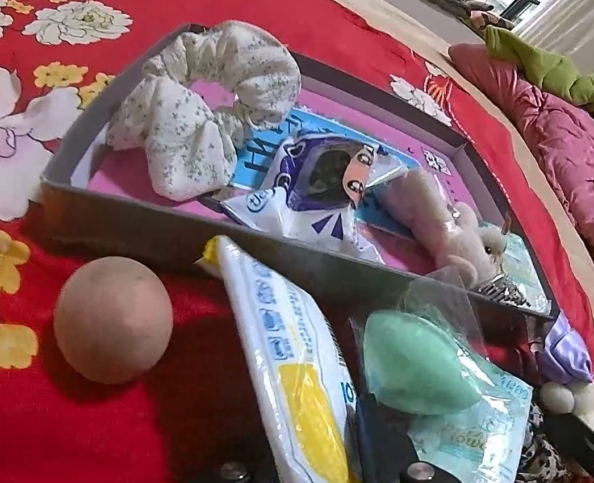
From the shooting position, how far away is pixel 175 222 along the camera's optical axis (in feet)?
0.366

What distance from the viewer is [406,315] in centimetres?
13.4

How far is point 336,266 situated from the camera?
130 millimetres

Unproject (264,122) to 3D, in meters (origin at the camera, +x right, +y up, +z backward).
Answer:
(-0.018, 0.064, -0.178)

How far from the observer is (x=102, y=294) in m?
0.084

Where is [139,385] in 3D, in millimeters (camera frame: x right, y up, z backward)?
(-53, -45, -100)

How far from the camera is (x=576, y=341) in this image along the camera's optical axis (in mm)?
157

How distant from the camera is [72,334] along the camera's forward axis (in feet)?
0.266

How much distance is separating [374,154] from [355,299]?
0.277 feet

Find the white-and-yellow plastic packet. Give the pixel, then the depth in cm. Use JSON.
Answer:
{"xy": [302, 400], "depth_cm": 8.2}

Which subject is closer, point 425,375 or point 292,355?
point 292,355

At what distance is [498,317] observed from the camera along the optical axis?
16.9 centimetres

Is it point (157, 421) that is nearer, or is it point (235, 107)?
point (157, 421)

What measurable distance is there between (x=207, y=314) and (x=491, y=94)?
1.100 meters

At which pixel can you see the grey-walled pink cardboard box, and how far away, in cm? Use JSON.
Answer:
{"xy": [133, 240], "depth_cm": 11.6}

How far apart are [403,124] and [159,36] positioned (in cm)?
24.3

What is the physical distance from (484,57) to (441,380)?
111.3cm

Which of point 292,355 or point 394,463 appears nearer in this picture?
point 394,463

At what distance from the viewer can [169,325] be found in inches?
3.66
